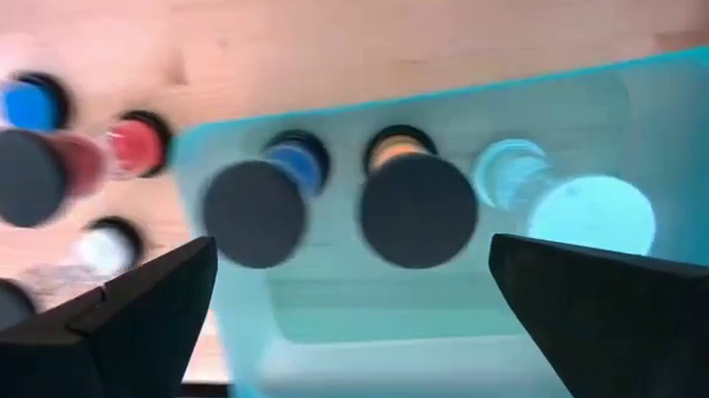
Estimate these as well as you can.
**Across the image, toward the teal tray near (349, 328), which way does the blue-sand hourglass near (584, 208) need to go? Left or right?
[A] left [B] right**
A

**Which way in the image, up or down, should the robot move the teal tray near (349, 328) to put it at the blue-sand hourglass?
[A] down [B] up**
B

**The teal tray near (349, 328) is fixed in place. Closer to the camera or farther from it: which way does the blue-sand hourglass have to go to reach it?
[A] farther [B] closer**
A

